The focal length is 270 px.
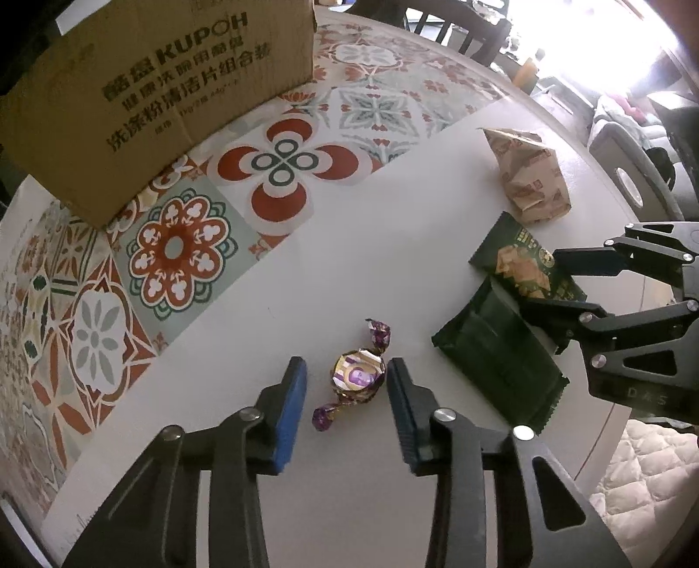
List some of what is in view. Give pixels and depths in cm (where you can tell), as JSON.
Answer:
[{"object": "patterned mat", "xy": [174, 249], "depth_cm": 13.8}, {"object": "white table", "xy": [349, 270], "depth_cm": 13.8}, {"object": "open cardboard box", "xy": [153, 96]}]

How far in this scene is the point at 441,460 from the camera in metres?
0.062

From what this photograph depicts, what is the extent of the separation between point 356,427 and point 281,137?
0.621 feet

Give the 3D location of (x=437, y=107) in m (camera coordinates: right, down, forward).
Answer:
(0.080, -0.166, 0.183)

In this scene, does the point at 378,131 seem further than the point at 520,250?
Yes

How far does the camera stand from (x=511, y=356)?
0.396 ft

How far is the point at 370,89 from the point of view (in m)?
0.186

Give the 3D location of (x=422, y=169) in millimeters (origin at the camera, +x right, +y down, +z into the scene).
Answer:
(51, -85, 159)

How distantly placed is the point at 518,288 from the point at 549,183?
86mm

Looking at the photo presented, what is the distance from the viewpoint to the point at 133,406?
0.366ft

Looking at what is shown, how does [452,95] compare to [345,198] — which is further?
[452,95]

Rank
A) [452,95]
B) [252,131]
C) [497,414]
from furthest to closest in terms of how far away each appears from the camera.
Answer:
1. [452,95]
2. [252,131]
3. [497,414]

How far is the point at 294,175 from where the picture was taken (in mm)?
154

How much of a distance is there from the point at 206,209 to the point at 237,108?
0.310 feet

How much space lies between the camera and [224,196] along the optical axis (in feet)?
0.488

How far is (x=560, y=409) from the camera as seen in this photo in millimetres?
119

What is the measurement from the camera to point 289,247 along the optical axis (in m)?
0.140

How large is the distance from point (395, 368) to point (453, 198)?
4.51 inches
